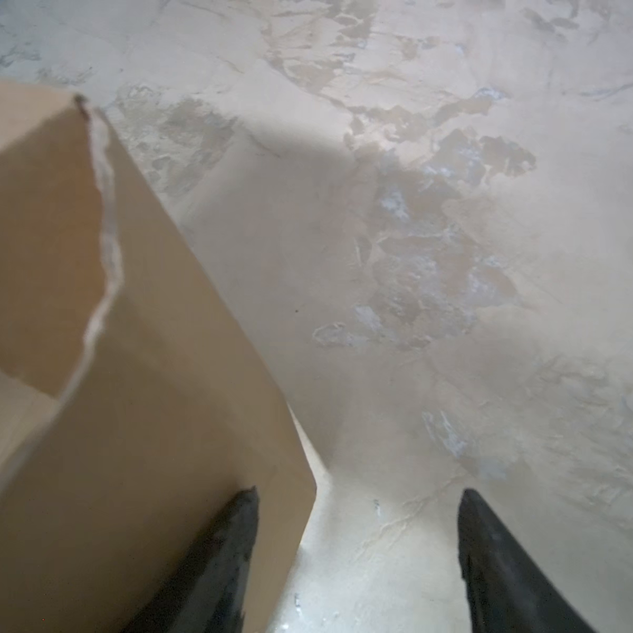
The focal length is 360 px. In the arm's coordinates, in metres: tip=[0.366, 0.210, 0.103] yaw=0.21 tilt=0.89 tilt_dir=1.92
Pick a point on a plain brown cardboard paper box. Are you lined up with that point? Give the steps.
Plain brown cardboard paper box: pixel (26, 152)
Where the gripper would land if lowered vertically: (384, 498)
Offset right in the picture ≈ -0.049 m
Offset up in the picture ≈ 0.061 m
Picture right, in the arm's axes = (cos(yaw), sin(yaw)) = (cos(0.21), sin(0.21)) = (0.978, 0.208)
Picture up, in the arm's axes = (-sin(yaw), cos(yaw)) = (-0.208, 0.978)
Move = offset right × picture right + offset up × picture up = -0.049 × (0.978, 0.208) + 0.061 × (-0.208, 0.978) = (-0.061, 0.049) m
New position = tip + move = (0.366, 0.210) + (-0.061, 0.049) = (0.305, 0.259) m
Length of the move = √((-0.061)² + 0.049²) = 0.078 m
Lined up (within 0.02 m)? 0.078 ≥ 0.02, so no
